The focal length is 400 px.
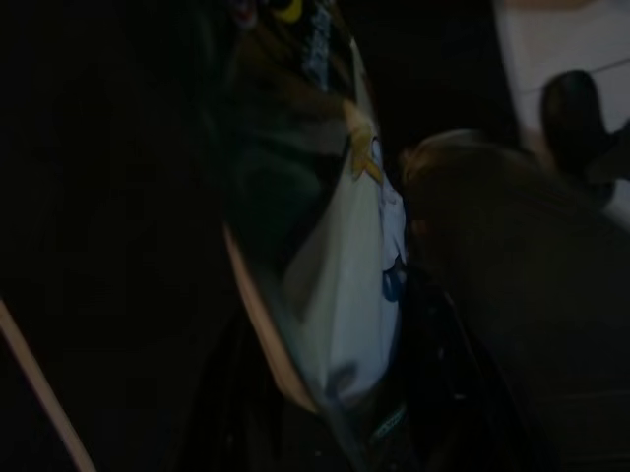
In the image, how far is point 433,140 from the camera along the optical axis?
306 millimetres

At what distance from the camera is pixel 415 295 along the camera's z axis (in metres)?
0.08

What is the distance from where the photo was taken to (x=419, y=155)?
0.916 feet

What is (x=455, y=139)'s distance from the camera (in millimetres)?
318

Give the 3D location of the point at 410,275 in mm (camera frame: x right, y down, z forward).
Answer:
(21, 9, 86)

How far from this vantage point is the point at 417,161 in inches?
10.63

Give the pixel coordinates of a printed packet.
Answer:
(344,276)

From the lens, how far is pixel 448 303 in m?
0.08

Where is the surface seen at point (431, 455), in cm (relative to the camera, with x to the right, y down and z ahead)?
(2.1, 3.9, 6.9)

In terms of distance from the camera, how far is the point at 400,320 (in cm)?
7.9

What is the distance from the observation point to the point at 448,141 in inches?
12.22
